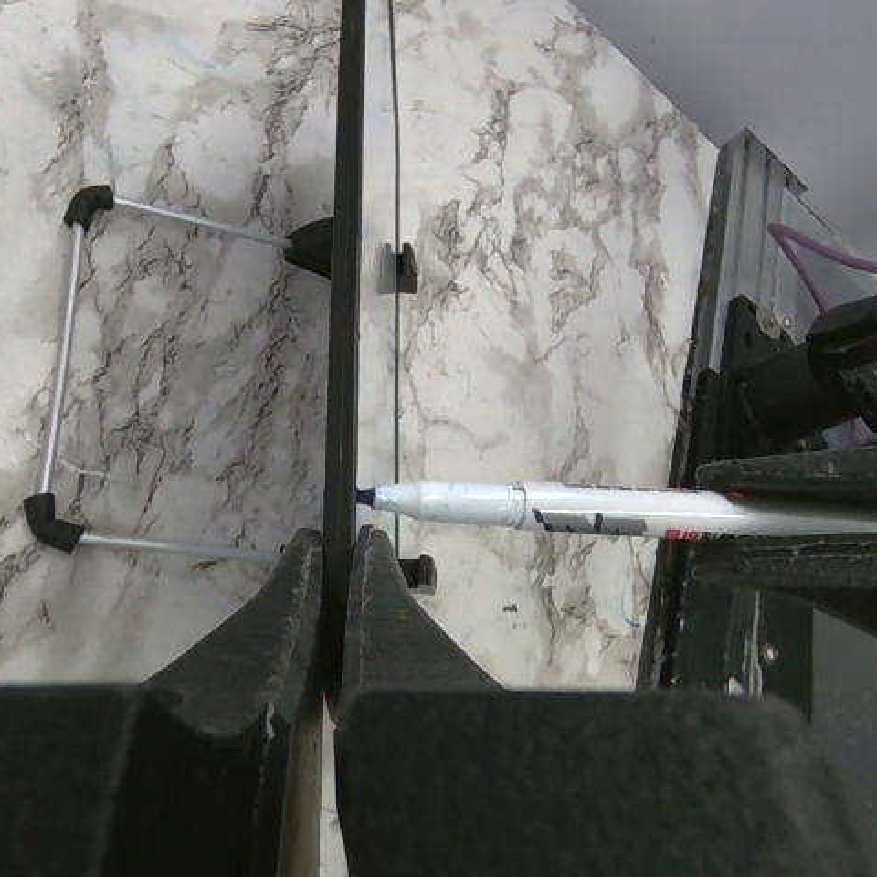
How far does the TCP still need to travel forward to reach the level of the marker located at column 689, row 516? 0.4 in
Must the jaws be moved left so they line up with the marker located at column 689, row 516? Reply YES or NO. NO
